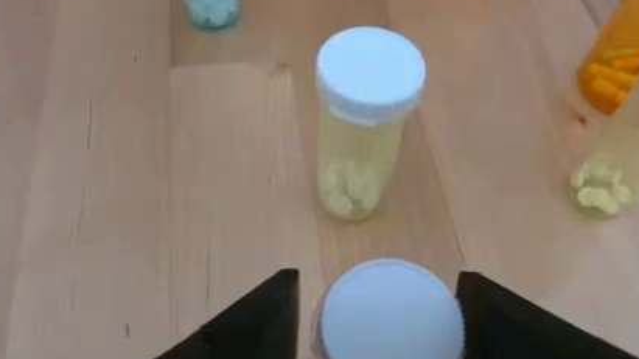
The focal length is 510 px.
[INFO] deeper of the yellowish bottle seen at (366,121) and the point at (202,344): yellowish bottle seen at (366,121)
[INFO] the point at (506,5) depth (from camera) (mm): 233
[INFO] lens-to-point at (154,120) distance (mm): 190
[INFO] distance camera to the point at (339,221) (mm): 169
